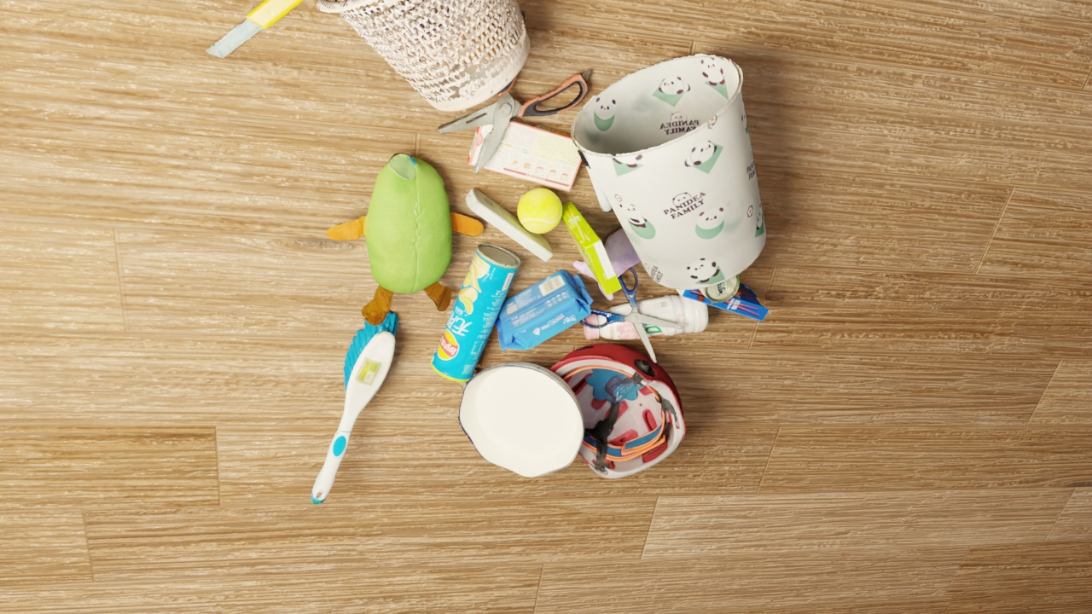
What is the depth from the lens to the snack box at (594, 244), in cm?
113.0
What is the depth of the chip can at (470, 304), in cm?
119.6
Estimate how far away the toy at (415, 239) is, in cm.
110.5
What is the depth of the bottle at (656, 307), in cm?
126.7
